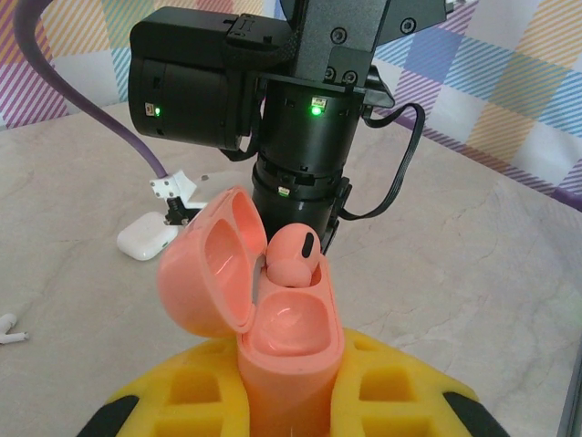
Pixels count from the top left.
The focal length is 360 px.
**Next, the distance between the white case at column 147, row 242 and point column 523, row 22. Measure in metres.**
~0.657 m

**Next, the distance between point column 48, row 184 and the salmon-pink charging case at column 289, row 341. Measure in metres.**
~0.464 m

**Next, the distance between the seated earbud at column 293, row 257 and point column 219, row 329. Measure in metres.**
~0.034 m

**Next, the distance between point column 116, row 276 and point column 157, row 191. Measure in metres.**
~0.135 m

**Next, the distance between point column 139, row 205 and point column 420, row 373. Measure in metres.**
~0.413 m

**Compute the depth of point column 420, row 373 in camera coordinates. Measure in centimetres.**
~6.5 cm

